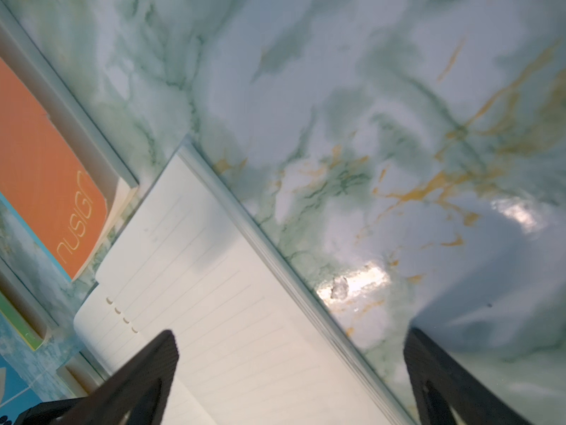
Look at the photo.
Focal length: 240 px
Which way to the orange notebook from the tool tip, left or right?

Easy: left.

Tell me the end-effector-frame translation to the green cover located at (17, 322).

It's 32.5 centimetres to the left, 15.8 centimetres down and 13.7 centimetres forward in the gripper's frame.

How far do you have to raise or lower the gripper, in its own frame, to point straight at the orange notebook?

Move 5.2 centimetres up.

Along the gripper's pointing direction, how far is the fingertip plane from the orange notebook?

8.7 centimetres in the pointing direction.

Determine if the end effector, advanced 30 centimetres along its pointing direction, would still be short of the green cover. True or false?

False.

